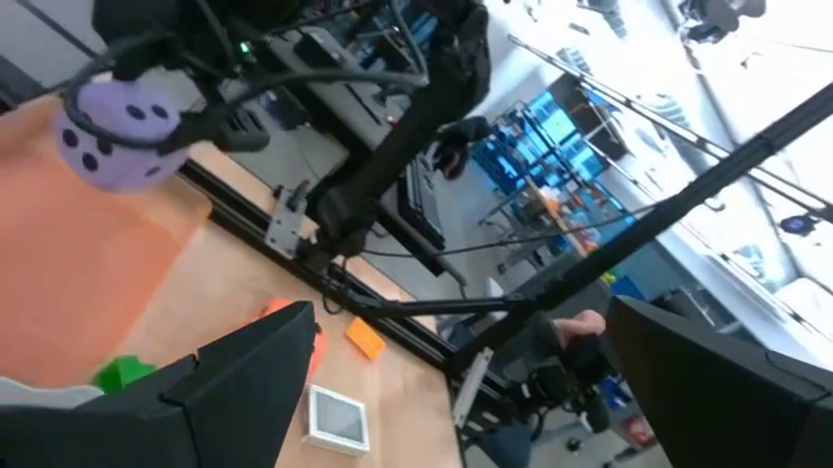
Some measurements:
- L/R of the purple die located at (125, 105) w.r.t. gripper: left
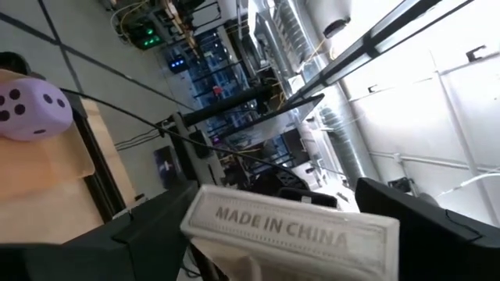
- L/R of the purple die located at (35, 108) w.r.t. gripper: left
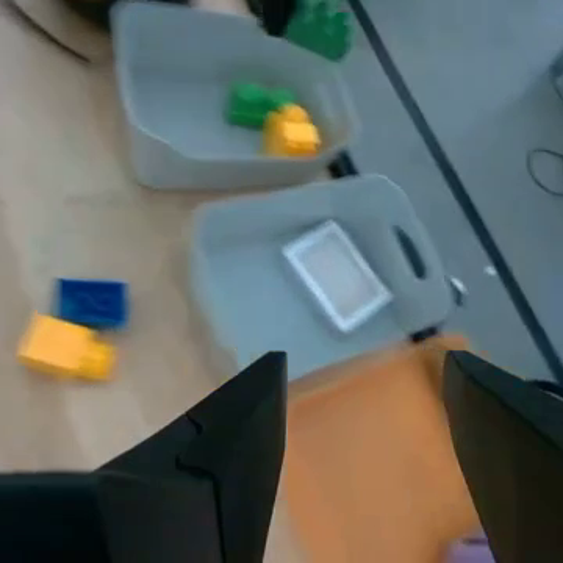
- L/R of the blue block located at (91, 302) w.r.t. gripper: left
